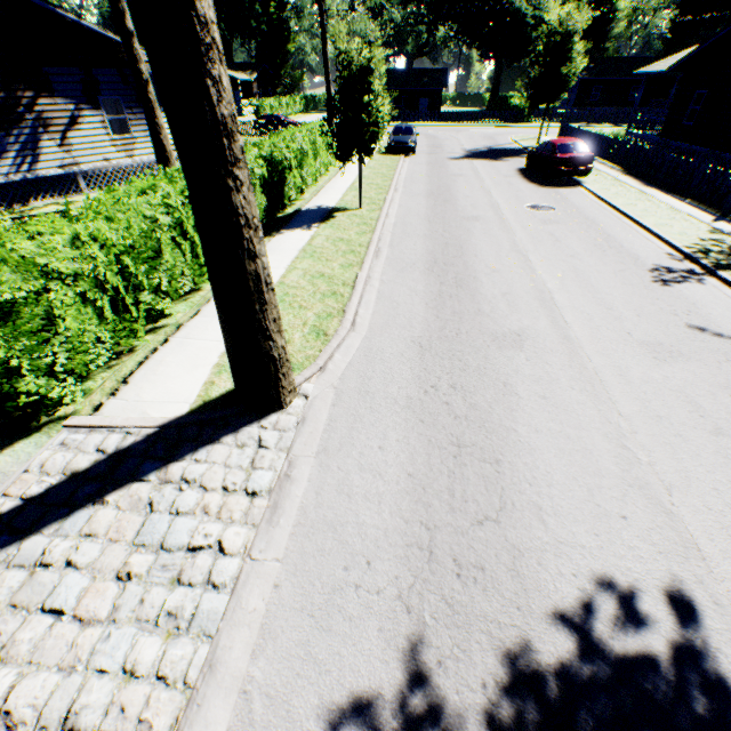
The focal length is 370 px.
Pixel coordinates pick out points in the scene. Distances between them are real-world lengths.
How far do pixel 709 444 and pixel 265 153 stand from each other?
1370 cm

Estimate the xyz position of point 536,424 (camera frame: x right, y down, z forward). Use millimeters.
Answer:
(2455, 846, 5254)

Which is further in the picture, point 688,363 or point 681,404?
point 688,363

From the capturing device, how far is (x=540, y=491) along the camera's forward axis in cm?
439

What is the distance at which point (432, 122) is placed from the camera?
147 ft

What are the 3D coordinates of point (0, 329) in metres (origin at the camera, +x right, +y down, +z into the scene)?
(-4.52, -0.45, 4.52)

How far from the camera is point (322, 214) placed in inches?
533

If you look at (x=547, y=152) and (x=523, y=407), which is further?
(x=547, y=152)

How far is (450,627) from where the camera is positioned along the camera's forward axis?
3287 millimetres

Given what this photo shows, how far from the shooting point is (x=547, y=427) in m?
5.20

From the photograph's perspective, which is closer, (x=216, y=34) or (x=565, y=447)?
(x=216, y=34)

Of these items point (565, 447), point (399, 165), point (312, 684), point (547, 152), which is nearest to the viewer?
point (312, 684)

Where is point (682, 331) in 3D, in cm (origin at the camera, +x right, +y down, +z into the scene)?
(626, -67, 721)

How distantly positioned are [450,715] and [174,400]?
5.00 m

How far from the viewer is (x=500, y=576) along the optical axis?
3635 millimetres

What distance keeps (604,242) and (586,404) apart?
8.23m

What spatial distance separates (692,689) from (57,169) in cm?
2268

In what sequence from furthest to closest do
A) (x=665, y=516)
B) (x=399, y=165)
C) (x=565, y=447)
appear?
(x=399, y=165) → (x=565, y=447) → (x=665, y=516)

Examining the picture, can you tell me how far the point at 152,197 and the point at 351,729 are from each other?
338 inches

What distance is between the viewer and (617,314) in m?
7.75

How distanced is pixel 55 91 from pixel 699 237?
942 inches

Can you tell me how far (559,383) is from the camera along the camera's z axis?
5984 millimetres

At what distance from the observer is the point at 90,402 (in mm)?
5566
